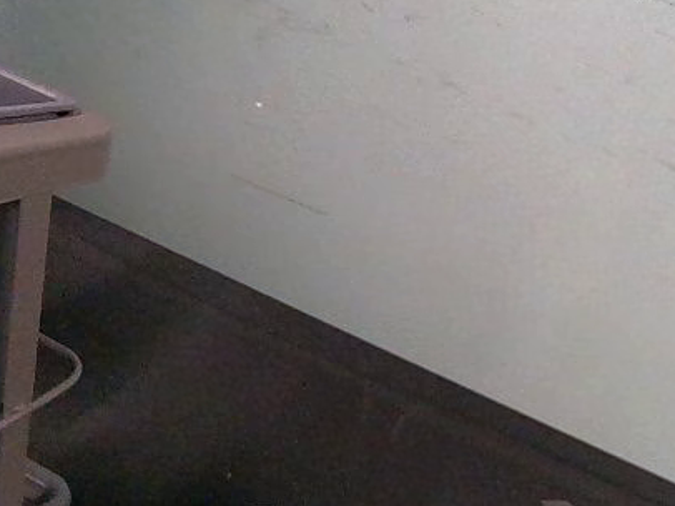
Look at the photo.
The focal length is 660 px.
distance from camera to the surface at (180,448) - 30.3 centimeters.
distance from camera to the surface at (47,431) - 29.0 centimeters.
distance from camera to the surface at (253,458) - 31.0 centimeters.
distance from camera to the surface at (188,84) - 76.4 centimeters.
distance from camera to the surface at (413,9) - 65.5 centimeters.
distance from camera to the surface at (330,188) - 74.5 centimeters.
